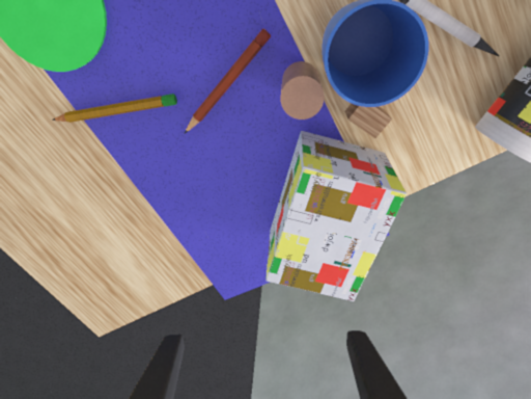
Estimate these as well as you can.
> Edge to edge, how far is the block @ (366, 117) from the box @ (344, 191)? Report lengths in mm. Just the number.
17
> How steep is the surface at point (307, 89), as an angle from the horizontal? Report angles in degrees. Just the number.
0
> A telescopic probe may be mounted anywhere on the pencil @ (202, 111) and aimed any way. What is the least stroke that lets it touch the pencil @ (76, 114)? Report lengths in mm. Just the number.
17
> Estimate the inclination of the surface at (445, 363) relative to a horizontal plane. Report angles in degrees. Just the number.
90
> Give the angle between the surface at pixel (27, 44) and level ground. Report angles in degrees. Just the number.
0
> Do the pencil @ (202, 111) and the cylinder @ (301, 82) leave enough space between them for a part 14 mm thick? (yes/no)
yes
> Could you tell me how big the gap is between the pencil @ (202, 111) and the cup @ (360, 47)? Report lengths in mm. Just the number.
41
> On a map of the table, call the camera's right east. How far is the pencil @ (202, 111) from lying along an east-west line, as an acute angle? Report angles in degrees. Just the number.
49
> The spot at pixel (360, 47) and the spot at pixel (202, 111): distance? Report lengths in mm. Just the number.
140
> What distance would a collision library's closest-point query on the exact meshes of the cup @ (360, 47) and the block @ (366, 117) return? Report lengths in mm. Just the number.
12
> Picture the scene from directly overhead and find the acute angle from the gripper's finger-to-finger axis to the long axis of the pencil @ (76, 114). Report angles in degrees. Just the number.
9
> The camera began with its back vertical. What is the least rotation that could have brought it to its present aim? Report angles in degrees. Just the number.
61
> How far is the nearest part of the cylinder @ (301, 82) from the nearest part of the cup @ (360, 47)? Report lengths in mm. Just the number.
7
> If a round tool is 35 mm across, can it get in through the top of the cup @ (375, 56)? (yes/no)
yes
